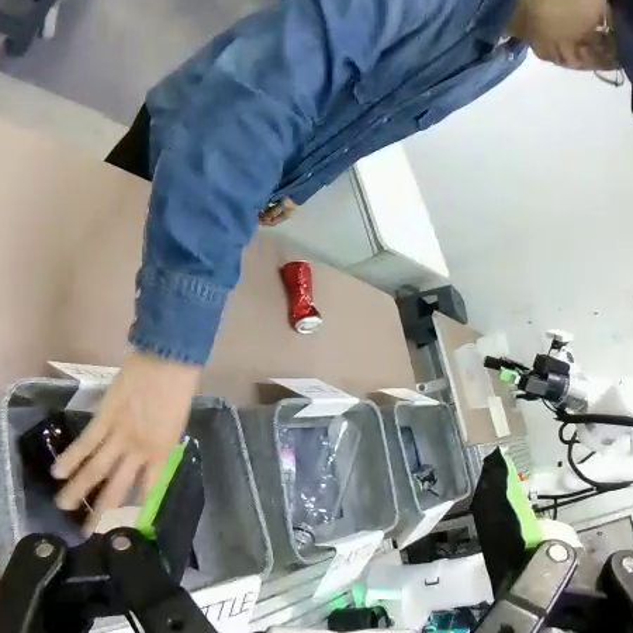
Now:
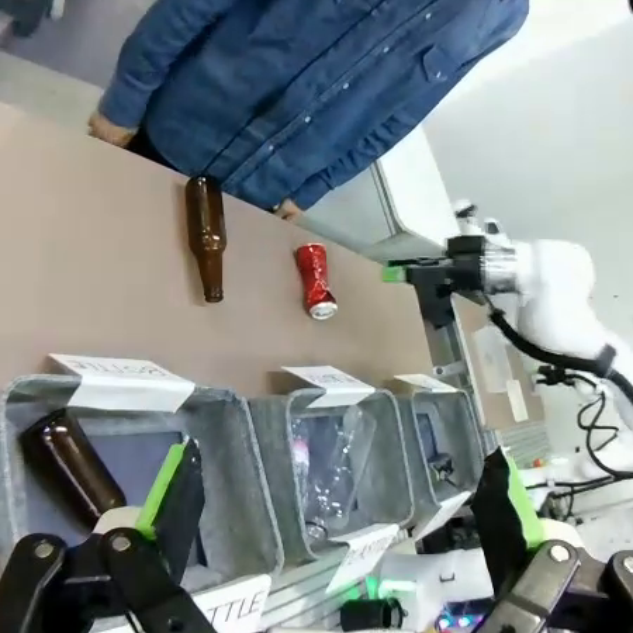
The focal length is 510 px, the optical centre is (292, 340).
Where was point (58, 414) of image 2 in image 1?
[56, 417]
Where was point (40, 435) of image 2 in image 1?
[39, 437]
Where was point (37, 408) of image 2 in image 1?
[35, 412]
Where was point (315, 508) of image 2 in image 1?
[302, 514]
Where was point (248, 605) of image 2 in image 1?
[238, 605]
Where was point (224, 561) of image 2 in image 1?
[214, 565]
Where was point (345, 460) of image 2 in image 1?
[331, 468]
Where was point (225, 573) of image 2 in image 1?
[215, 576]
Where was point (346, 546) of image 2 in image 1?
[333, 551]
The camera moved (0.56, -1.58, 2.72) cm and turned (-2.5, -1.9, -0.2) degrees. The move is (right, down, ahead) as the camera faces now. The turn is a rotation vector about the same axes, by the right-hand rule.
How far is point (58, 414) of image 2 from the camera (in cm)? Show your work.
Same point in image 1: (56, 417)
Lens distortion: too large to triangulate
Estimated depth ≈ 46.0 cm
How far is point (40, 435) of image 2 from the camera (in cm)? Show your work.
Same point in image 1: (39, 437)
Lens distortion: too large to triangulate
Estimated depth ≈ 43.8 cm
